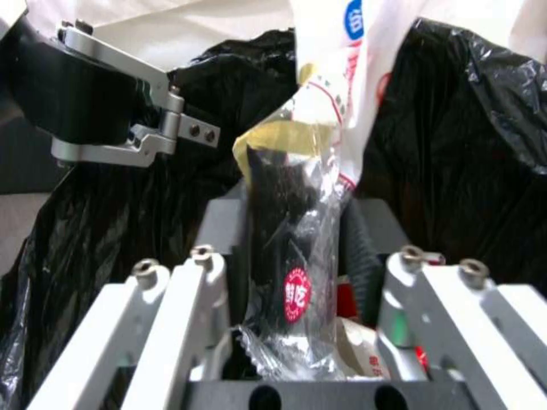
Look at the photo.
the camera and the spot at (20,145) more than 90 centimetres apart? nope
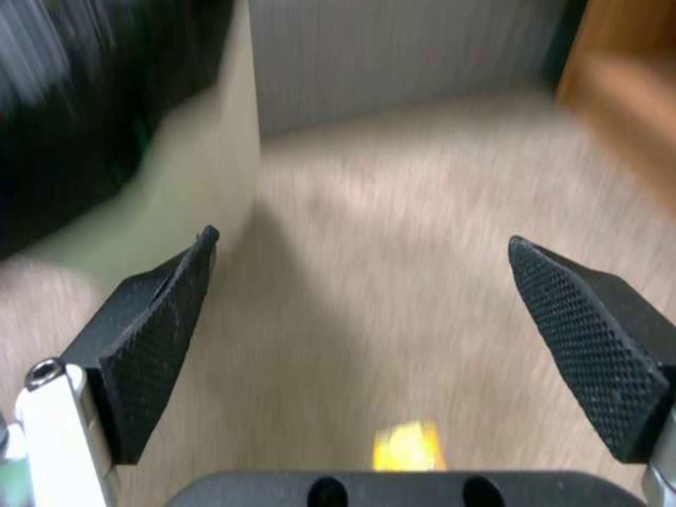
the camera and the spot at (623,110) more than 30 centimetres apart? yep
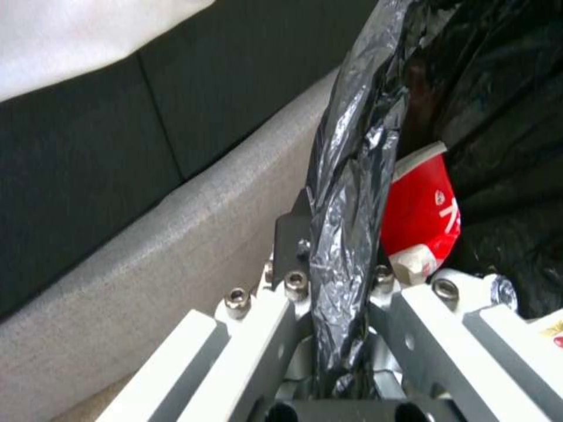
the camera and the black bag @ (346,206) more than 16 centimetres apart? nope
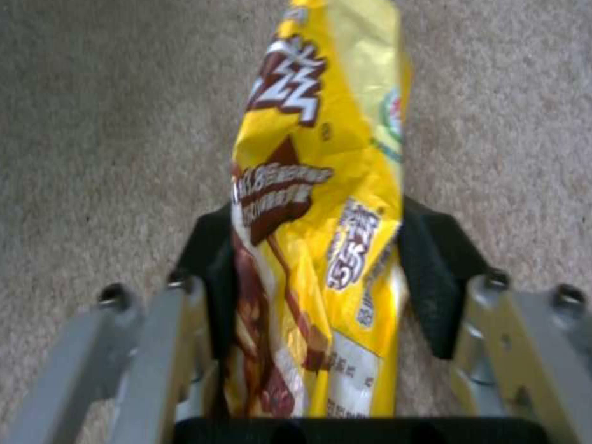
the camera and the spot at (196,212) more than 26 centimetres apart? nope
